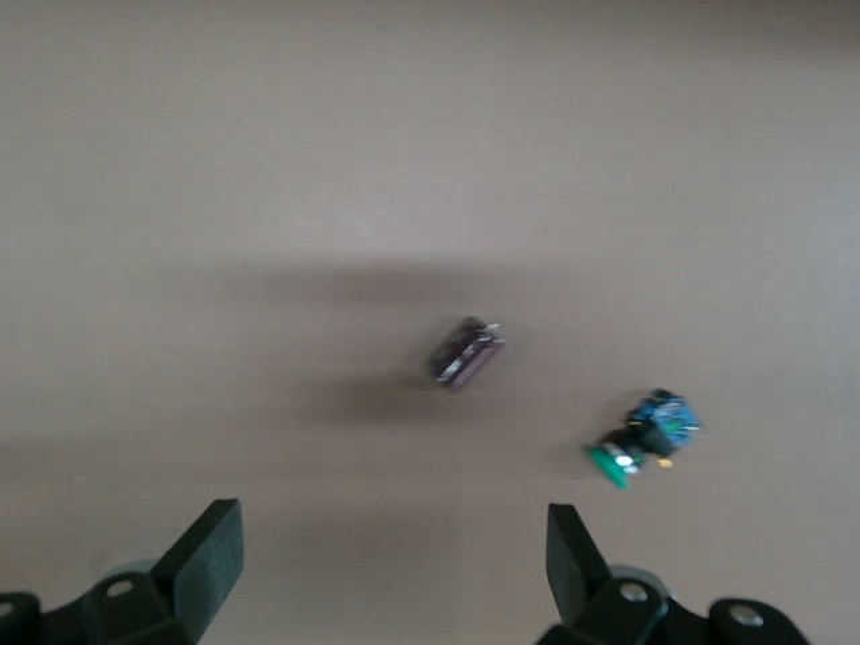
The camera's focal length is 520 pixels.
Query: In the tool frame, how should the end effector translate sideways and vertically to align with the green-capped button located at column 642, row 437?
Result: right by 6.7 in; down by 2.0 in
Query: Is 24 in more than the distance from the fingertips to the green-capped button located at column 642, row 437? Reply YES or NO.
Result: YES
